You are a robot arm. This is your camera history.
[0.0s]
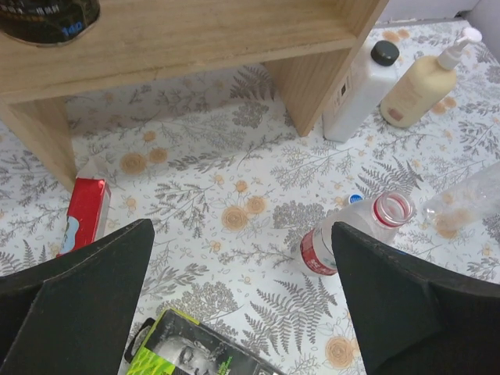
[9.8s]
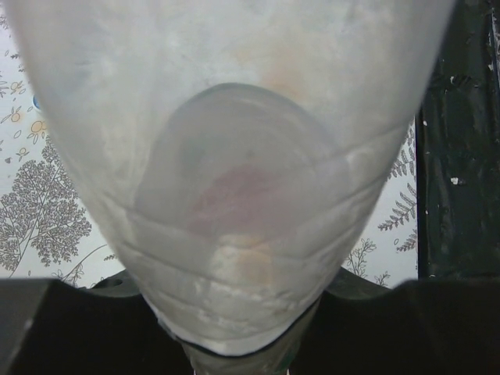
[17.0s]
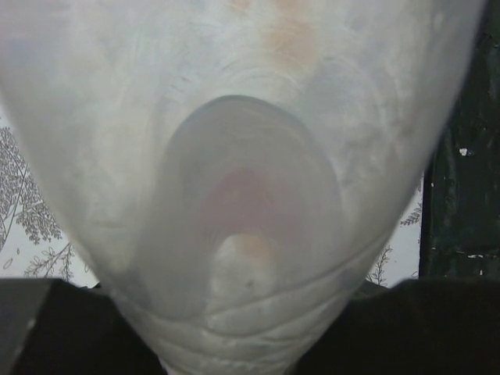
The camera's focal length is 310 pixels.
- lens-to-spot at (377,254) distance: 0.224 meters
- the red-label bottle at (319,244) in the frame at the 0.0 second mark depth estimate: 0.375 meters
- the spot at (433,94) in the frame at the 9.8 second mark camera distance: 0.259 meters
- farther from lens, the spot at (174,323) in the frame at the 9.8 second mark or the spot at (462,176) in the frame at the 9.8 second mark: the spot at (462,176) in the frame at the 9.8 second mark
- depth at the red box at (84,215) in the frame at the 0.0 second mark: 0.392 meters
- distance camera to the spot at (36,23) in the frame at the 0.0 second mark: 0.270 meters
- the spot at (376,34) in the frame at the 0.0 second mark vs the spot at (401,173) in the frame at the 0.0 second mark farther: the spot at (376,34) in the frame at the 0.0 second mark
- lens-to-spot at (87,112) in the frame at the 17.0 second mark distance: 0.230 meters
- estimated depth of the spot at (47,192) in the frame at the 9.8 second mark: 0.252 meters
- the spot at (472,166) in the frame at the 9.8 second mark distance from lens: 0.241 meters
